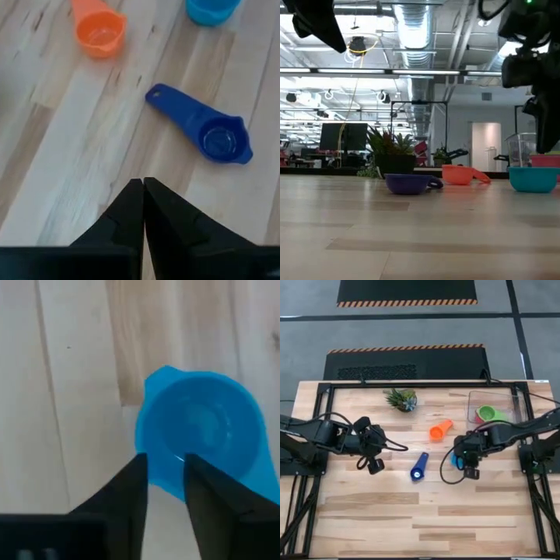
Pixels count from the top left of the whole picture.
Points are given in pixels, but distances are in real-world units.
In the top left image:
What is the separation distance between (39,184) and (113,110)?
123 millimetres

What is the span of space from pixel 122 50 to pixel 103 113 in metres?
0.091

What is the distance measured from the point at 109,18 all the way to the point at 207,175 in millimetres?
226

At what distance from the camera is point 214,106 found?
0.344 m

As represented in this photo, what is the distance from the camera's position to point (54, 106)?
343 millimetres

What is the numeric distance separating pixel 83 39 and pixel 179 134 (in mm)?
170

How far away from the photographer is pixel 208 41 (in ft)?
1.223

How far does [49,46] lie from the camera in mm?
370

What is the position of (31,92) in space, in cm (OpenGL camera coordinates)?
(-13.8, 6.1, -34.9)

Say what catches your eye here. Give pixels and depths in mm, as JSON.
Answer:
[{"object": "orange cup", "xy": [99, 25], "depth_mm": 360}, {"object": "dark blue cup", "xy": [218, 140], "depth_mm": 321}]

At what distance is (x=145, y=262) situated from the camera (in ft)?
0.952

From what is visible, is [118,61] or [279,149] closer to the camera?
[279,149]

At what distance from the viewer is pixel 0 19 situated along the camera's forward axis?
38.3 cm

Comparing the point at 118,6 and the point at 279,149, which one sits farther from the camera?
the point at 118,6

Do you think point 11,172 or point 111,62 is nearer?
point 11,172

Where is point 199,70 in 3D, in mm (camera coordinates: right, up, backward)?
(73, 87, -359)

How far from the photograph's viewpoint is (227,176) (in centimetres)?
31.8

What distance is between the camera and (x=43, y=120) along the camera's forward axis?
33.7cm
